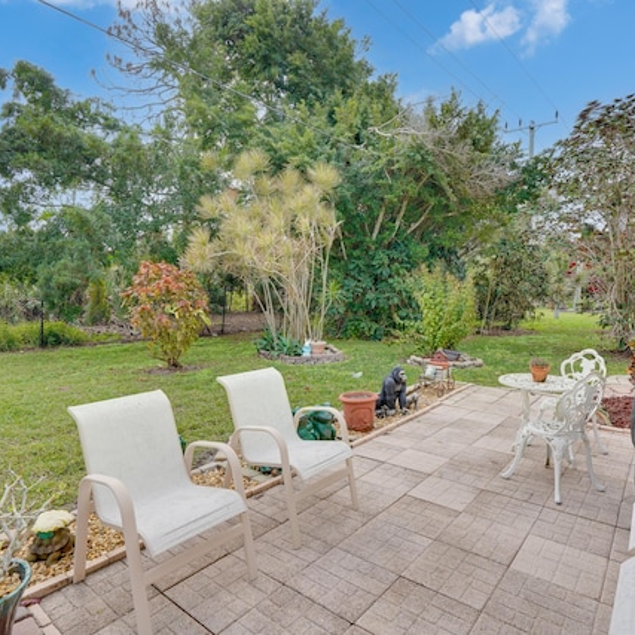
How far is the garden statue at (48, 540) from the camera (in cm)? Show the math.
Endpoints: (51, 510), (51, 564)
Physical size ≈ 28.8 cm
Size in the image = 564 - 510 = 54 px
Focal length ≈ 440 px
Distance from the camera = focal length · physical size / size in the image = 440 · 28.8 / 54 = 234.7 cm
